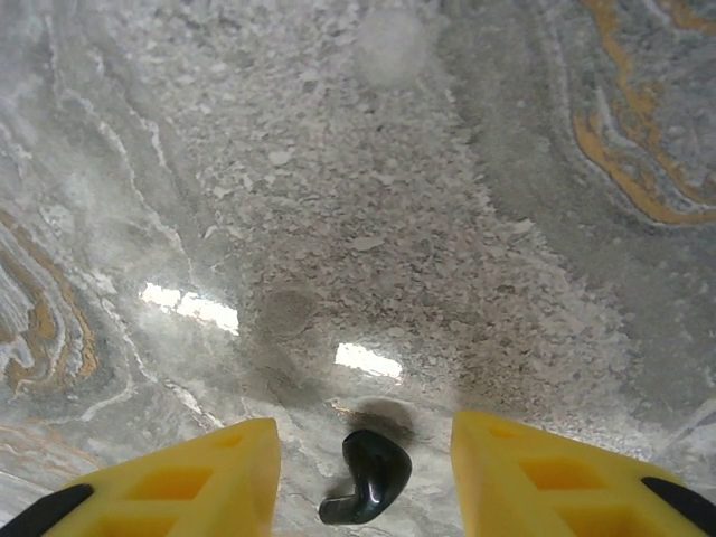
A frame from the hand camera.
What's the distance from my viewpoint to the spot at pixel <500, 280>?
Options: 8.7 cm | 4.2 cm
8.7 cm

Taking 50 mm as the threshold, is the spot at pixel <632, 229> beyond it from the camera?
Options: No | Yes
Yes

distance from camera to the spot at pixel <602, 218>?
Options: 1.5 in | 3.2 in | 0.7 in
3.2 in

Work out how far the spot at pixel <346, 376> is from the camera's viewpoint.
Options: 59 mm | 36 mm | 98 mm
98 mm

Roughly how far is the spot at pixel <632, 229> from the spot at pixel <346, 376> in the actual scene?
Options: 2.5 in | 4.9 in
2.5 in

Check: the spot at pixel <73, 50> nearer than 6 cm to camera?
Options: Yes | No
No

